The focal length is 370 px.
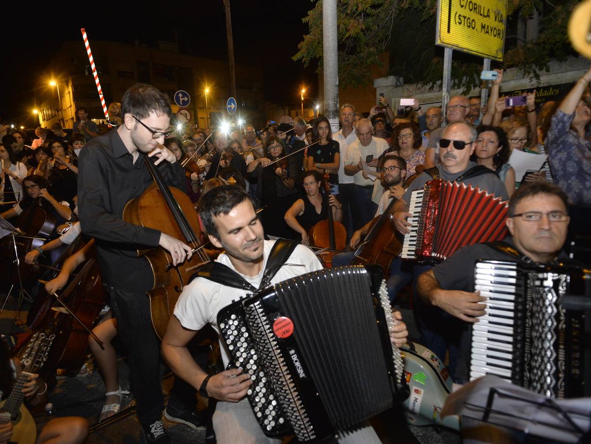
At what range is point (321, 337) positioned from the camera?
193 cm

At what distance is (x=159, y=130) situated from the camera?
252cm

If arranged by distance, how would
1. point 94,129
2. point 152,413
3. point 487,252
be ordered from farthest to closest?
point 94,129 > point 152,413 > point 487,252

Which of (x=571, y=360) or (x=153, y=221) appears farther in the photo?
(x=153, y=221)

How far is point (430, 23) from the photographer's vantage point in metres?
10.9

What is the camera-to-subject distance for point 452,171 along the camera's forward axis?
10.9ft

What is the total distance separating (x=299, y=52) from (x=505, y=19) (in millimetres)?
4719

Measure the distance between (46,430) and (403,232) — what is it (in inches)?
130

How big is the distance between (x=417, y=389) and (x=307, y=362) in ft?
4.60

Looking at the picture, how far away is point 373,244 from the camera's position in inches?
173

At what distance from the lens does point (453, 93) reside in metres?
11.5

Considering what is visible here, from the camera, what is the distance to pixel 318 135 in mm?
6950

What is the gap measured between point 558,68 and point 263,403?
1177 centimetres

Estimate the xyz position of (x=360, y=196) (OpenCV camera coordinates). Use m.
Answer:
(1.17, -0.46, 6.58)

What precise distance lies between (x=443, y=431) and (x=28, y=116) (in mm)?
60939

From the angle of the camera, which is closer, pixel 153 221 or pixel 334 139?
pixel 153 221

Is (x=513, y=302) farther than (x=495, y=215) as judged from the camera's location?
No

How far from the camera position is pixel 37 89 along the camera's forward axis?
160 feet

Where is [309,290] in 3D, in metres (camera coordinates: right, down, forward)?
(0.07, 0.36, 1.91)

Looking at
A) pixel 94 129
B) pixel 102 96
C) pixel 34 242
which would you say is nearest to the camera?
pixel 102 96

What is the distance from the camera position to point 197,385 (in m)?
2.14

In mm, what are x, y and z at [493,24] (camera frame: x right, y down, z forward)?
(4079, -4072, 7608)

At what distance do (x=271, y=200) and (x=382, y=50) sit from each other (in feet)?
22.4
